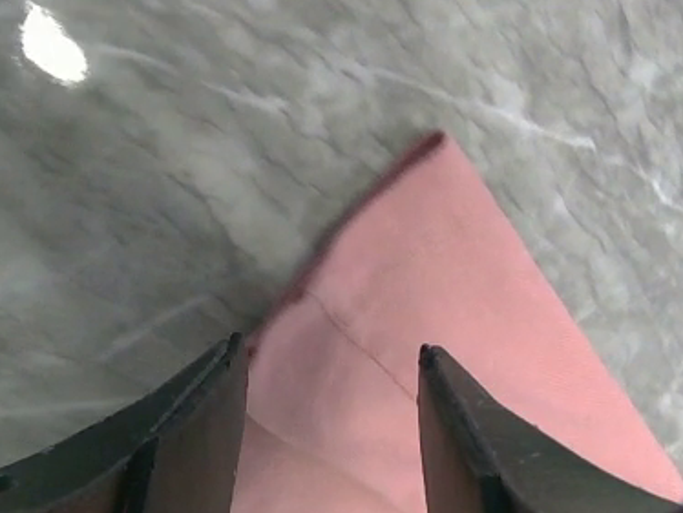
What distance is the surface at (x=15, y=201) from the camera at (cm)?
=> 15.3 centimeters.
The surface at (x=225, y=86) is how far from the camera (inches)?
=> 6.5 inches.
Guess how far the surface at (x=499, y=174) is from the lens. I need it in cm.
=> 21.1 centimeters.
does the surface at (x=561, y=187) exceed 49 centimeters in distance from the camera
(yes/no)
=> No.
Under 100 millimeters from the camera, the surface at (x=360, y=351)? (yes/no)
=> No.
